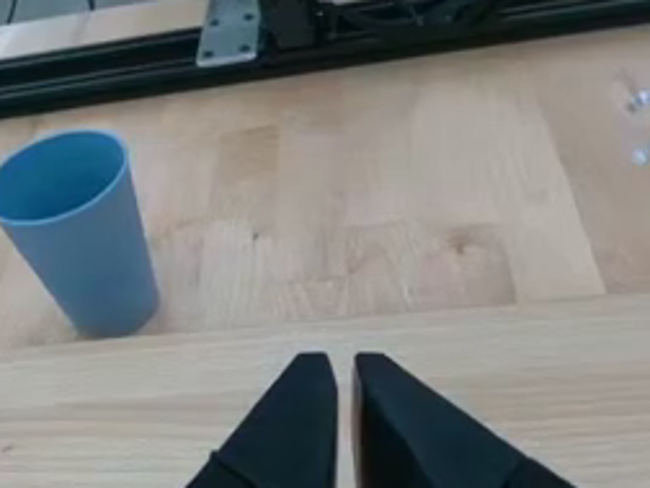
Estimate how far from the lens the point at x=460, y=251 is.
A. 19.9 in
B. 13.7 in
A.
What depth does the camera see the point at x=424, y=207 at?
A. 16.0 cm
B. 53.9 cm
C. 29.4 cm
B.
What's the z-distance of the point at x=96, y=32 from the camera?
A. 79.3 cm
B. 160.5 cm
A.
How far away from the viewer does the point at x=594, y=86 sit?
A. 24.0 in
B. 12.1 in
A.
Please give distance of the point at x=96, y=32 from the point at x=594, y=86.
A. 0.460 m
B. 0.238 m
A.
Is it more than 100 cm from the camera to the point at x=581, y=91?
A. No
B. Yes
A.
